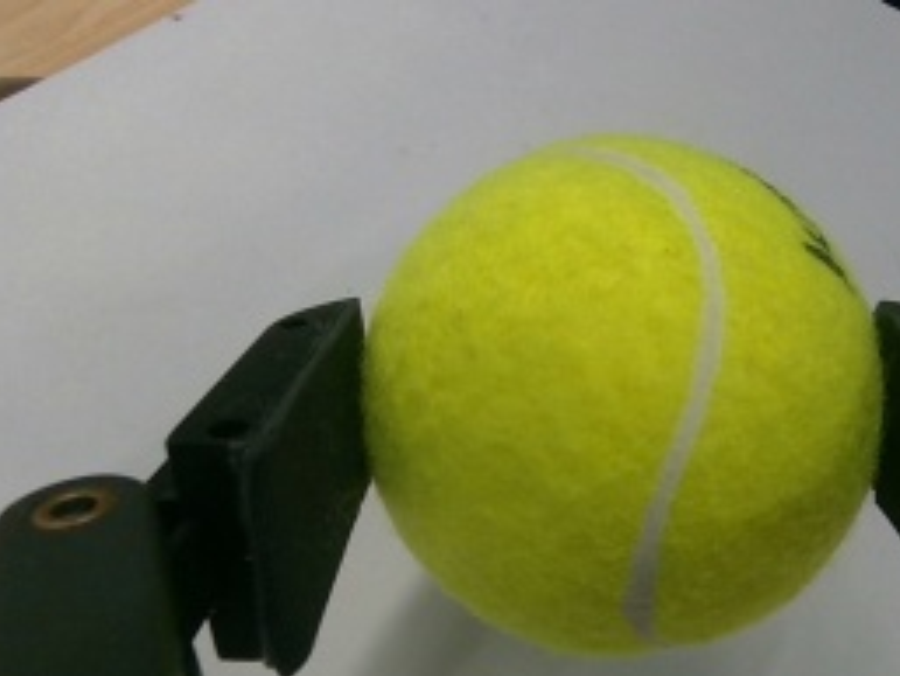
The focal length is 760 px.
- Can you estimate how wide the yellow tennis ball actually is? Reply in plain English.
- About 5.6cm.
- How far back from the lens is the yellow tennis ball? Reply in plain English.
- 6.6cm.
